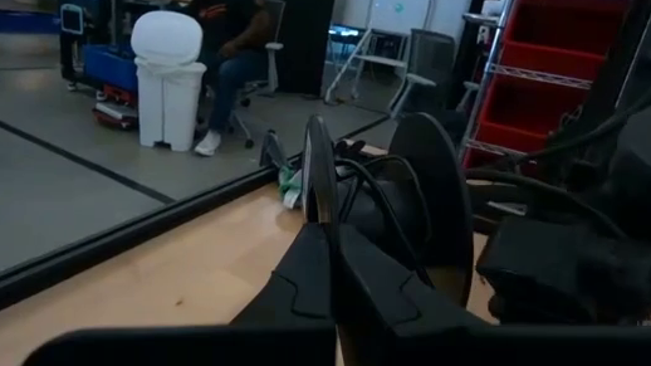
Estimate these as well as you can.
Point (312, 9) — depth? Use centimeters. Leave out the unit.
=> 407.8
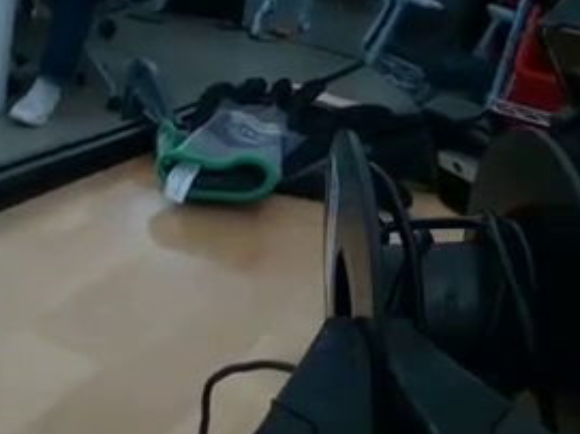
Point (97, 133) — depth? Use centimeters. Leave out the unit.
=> 47.1
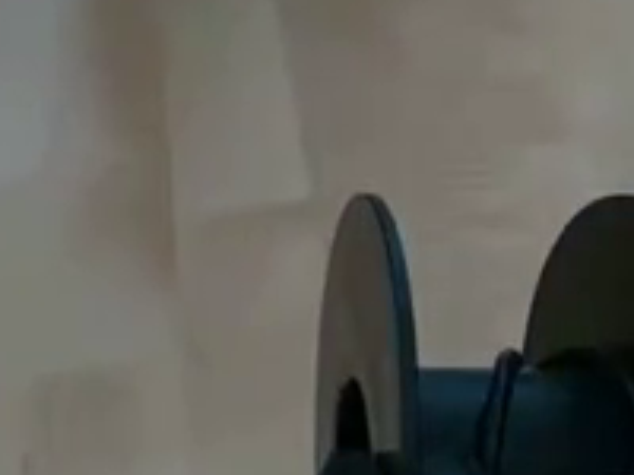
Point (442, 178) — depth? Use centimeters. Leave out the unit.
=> 32.2
